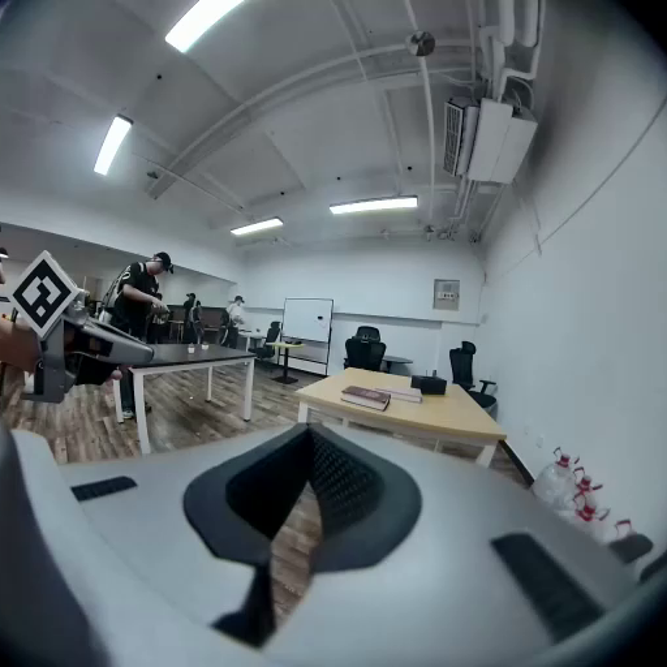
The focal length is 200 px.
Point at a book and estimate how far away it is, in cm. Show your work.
Pixel: (374, 399)
Edges: (343, 391), (389, 403)
Span in the image = sqrt((389 - 343)^2 + (403 - 391)^2) = 48 px
True span ≈ 22.1 cm
Depth = focal length * true span / span in the image = 200 * 22.1 / 48 = 92.1 cm
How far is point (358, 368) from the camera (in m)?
2.49
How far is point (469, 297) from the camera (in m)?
2.88
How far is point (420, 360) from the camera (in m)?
3.35
